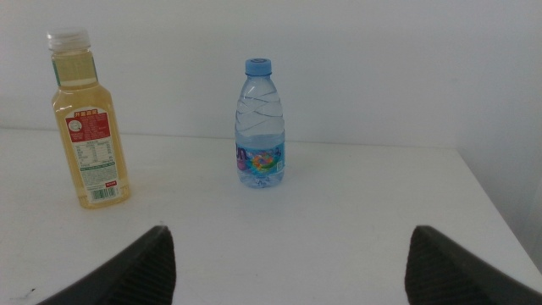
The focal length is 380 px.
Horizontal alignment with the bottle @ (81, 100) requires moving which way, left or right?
left
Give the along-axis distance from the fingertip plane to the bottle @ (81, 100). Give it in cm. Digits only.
30.1
